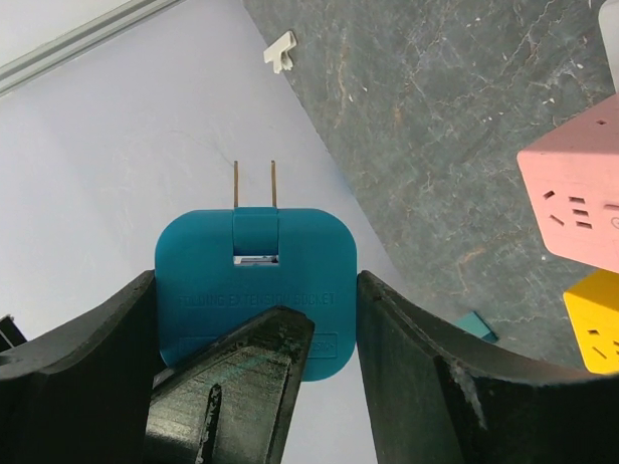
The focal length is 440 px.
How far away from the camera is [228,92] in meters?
0.778

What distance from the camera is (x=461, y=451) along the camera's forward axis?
0.232 ft

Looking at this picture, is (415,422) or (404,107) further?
(404,107)

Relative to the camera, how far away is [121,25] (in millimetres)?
712

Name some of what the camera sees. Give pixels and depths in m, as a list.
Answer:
- blue folding plug [257, 269]: 0.132 m

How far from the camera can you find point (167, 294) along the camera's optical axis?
12.9cm

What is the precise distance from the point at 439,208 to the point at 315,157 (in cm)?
35.7

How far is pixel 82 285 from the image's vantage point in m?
0.725

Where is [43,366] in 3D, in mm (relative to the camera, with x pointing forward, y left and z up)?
(68, 44, -22)

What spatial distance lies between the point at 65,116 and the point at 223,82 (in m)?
0.283

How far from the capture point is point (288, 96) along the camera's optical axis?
31.65 inches

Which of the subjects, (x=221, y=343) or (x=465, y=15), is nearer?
(x=221, y=343)

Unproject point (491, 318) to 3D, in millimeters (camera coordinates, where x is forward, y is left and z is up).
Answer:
(546, -217, -104)

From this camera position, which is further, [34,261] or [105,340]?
[34,261]

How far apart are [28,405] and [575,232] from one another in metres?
0.223

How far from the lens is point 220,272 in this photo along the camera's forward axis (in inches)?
5.13

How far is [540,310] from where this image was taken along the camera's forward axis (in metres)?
0.445

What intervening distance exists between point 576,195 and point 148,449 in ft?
0.652
